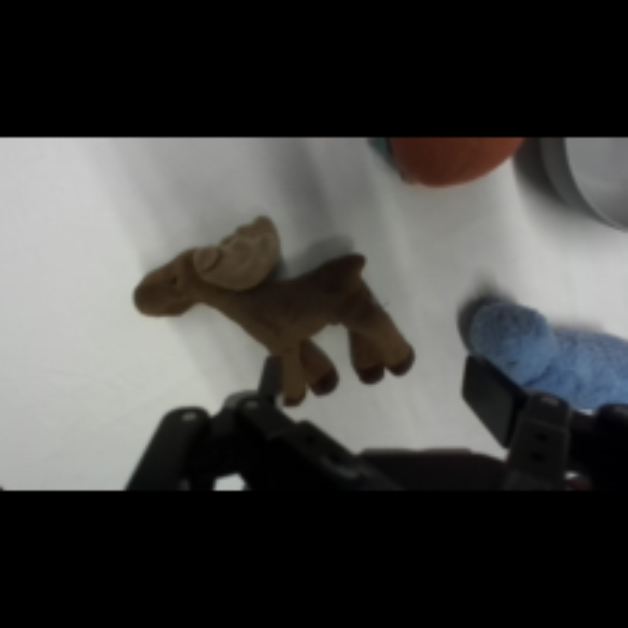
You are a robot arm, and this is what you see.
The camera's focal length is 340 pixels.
Prompt: whats closer to the camera the spot at pixel x=315, y=377 or the spot at pixel x=256, y=270
Response: the spot at pixel x=256, y=270

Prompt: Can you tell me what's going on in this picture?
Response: A brown stuffed moose lies on a white surface near a dark gripper, with a fuzzy blue object, a rounded orange-red object and a round grey object partly in view.

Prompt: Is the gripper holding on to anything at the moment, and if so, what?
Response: No, the gripper's jaws are open and it doesn't seem to be holding anything.

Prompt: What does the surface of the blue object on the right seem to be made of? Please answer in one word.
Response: Fabric

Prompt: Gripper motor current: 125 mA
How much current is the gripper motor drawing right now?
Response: The gripper motor is drawing 125 mA.

